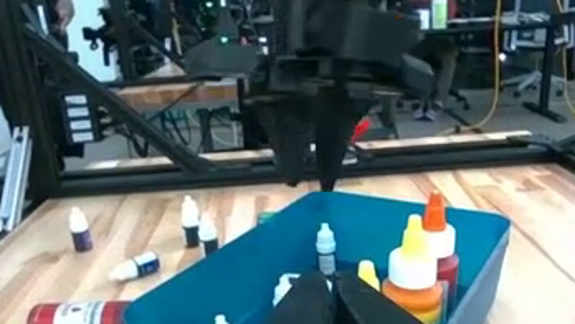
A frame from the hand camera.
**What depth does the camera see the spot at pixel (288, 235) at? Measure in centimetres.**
48.1 centimetres

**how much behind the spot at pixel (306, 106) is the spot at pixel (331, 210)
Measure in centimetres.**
12.1 centimetres

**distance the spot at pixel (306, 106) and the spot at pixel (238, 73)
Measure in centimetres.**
5.9 centimetres

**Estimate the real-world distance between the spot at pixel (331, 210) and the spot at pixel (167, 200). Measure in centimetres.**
29.4 centimetres

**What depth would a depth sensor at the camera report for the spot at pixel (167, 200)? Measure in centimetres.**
72.3 centimetres

